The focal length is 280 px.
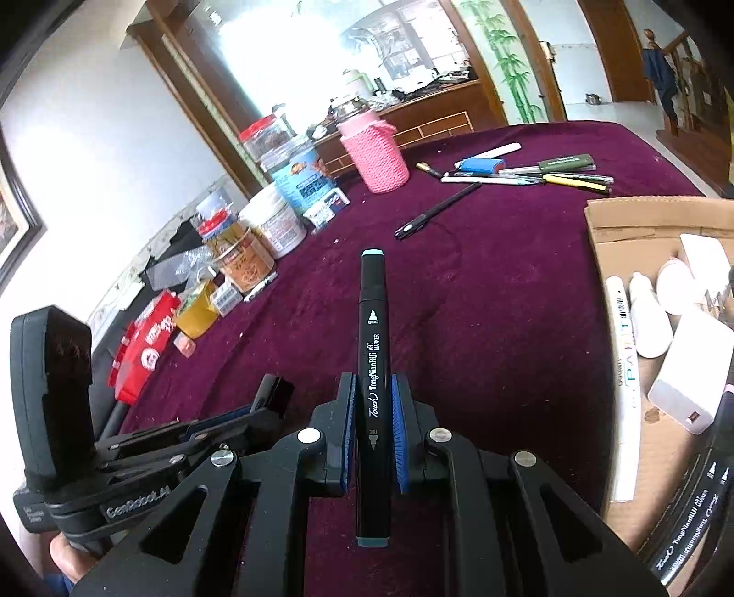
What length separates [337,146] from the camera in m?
1.104

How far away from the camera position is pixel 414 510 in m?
0.126

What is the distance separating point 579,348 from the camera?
141 millimetres

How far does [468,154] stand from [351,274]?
0.326m

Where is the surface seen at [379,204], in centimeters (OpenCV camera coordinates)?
(1.7, -16.9, 42.8)

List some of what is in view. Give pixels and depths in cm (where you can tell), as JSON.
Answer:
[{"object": "black pen", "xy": [436, 211], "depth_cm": 32.5}, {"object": "black art marker", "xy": [374, 331], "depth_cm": 12.7}, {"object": "cardboard box", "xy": [642, 221]}, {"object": "pink knitted bottle", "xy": [379, 156], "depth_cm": 40.4}]

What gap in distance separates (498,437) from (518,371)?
1.72 inches

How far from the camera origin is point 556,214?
0.227m

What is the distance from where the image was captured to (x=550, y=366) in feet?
0.475

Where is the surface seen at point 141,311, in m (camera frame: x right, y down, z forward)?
(-1.028, 0.003, 0.969)

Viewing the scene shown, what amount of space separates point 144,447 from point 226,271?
1.076ft

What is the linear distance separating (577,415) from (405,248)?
0.787 feet

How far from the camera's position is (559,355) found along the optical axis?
14.6 cm

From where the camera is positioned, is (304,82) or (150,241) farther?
(150,241)

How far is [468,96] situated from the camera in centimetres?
78.7

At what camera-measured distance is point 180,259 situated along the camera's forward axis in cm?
108.2

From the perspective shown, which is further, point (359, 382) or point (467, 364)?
point (467, 364)

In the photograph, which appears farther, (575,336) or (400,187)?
(400,187)
